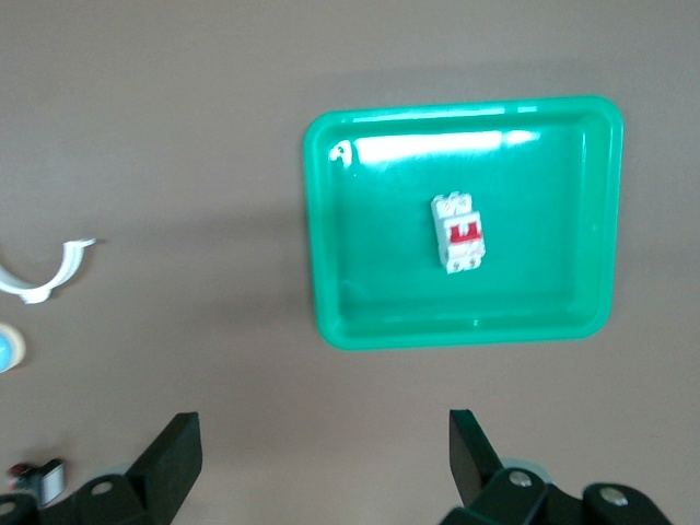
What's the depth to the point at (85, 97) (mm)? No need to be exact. ~462 millimeters
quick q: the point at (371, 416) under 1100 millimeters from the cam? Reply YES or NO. YES
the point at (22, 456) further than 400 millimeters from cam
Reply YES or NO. YES
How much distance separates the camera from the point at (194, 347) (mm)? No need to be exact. ~520 millimeters
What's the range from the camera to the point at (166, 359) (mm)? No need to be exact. ~524 millimeters
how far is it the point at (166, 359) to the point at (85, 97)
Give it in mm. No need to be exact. ~314 millimeters
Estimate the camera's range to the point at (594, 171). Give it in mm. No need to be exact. ~458 millimeters
